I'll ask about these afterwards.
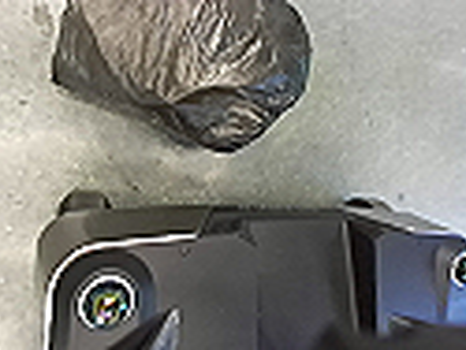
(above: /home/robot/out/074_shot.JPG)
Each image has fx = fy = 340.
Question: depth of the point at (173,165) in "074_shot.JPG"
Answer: 64.4 cm

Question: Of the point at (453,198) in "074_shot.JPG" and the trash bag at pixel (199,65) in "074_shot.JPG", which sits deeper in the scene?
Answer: the point at (453,198) in "074_shot.JPG"

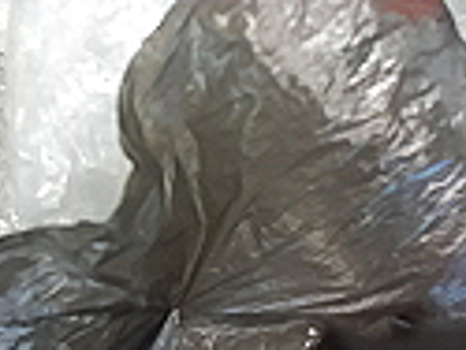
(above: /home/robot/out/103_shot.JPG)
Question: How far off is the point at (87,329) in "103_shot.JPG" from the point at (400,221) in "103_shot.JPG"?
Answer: 11.1 cm

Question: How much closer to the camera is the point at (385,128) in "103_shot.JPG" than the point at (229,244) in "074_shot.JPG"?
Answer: 29.2 cm

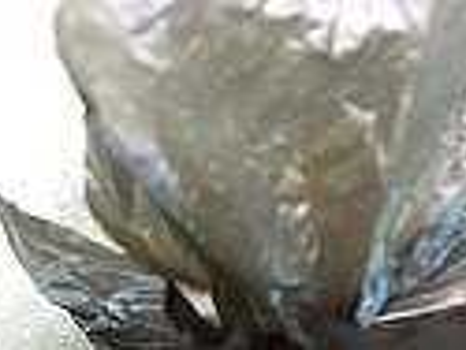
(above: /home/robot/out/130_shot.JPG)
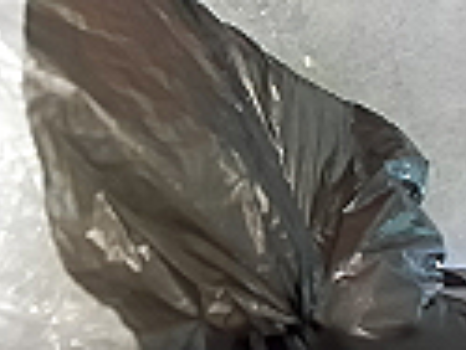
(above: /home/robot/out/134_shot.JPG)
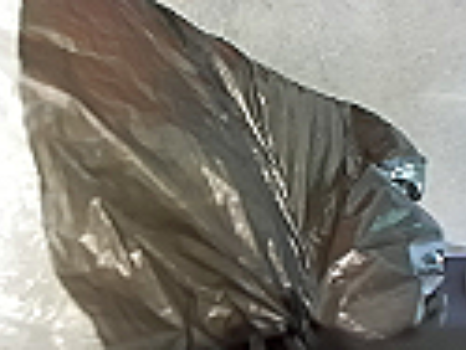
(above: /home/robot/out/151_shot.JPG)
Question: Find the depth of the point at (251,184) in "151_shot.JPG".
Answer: 12.9 cm

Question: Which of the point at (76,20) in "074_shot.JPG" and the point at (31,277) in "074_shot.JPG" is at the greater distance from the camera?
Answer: the point at (31,277) in "074_shot.JPG"

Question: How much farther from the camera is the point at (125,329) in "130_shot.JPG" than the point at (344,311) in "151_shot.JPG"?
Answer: 2.7 cm

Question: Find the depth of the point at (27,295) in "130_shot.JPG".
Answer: 21.4 cm

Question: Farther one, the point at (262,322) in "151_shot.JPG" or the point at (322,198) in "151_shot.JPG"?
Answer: the point at (322,198) in "151_shot.JPG"

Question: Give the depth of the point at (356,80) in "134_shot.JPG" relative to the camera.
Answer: 65.5 cm

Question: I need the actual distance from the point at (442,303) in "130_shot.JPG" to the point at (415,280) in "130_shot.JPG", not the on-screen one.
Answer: 1.7 cm

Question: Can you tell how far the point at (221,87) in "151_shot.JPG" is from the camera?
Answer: 14.6 cm

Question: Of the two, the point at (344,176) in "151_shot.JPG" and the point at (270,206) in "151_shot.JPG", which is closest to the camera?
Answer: the point at (270,206) in "151_shot.JPG"

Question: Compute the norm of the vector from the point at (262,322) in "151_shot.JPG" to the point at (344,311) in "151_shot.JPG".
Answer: 3.2 cm

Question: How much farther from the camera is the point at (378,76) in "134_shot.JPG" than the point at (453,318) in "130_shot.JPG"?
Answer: 54.3 cm

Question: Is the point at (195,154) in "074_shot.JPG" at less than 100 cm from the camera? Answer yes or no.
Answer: yes

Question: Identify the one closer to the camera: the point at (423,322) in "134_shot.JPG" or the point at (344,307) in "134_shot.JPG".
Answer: the point at (344,307) in "134_shot.JPG"

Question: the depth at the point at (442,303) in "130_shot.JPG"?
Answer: 13.8 cm

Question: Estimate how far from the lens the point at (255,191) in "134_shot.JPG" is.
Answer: 12.5 cm

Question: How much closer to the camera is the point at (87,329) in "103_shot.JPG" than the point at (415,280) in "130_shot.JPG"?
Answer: 2.4 cm

